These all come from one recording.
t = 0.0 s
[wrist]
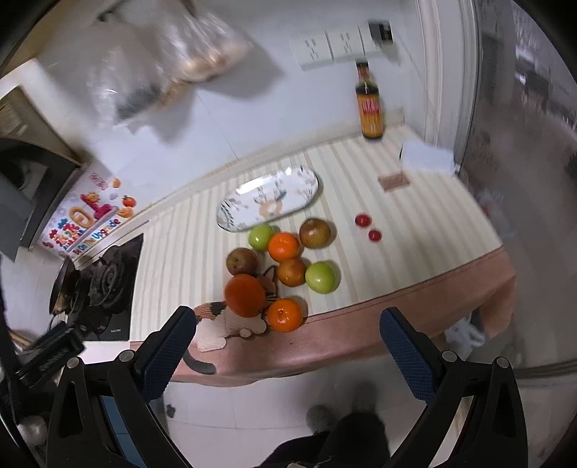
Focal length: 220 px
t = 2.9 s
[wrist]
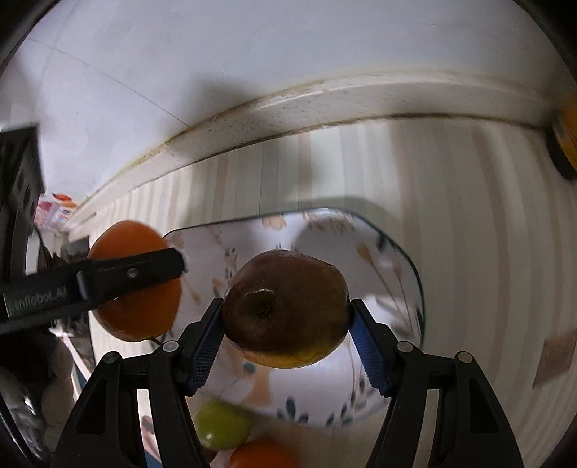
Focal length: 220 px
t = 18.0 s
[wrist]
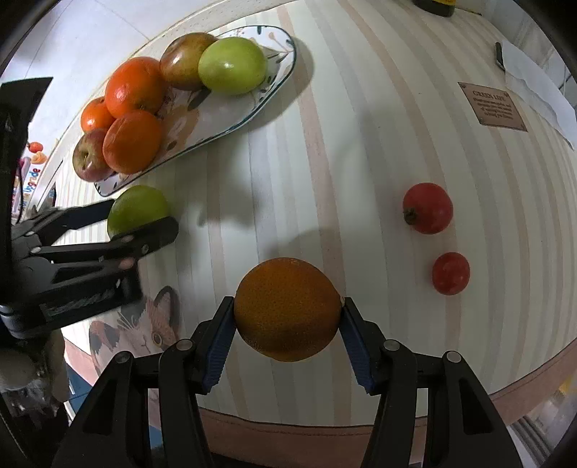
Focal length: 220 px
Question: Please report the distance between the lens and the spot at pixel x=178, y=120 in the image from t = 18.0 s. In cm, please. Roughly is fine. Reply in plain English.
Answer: The estimated depth of the spot at pixel x=178, y=120 in the image from t = 18.0 s from the camera is 18 centimetres.

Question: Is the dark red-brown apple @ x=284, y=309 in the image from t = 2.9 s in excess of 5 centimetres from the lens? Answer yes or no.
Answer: Yes.

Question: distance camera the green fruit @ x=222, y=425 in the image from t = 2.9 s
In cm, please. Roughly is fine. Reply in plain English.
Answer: Along the camera's viewing axis, the green fruit @ x=222, y=425 in the image from t = 2.9 s is 14 centimetres out.

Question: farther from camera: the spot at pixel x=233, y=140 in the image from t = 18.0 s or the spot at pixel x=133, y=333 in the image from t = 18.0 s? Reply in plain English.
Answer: Depth comparison of the spot at pixel x=233, y=140 in the image from t = 18.0 s and the spot at pixel x=133, y=333 in the image from t = 18.0 s: the farther is the spot at pixel x=133, y=333 in the image from t = 18.0 s.

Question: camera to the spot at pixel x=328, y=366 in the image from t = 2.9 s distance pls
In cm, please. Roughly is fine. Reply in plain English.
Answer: The distance from the camera to the spot at pixel x=328, y=366 in the image from t = 2.9 s is 15 centimetres.

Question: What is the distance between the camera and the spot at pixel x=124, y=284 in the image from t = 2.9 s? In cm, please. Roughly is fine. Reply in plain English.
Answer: Seen from the camera, the spot at pixel x=124, y=284 in the image from t = 2.9 s lies at a depth of 9 centimetres.

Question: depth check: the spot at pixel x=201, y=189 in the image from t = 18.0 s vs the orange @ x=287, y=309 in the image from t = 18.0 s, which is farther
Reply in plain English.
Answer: Between the spot at pixel x=201, y=189 in the image from t = 18.0 s and the orange @ x=287, y=309 in the image from t = 18.0 s, the greater distance from the camera belongs to the spot at pixel x=201, y=189 in the image from t = 18.0 s.

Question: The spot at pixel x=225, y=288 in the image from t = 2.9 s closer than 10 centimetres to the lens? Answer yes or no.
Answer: No.

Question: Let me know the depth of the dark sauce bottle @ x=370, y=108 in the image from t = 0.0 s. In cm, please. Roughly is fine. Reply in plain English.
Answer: The dark sauce bottle @ x=370, y=108 in the image from t = 0.0 s is at a depth of 48 centimetres.

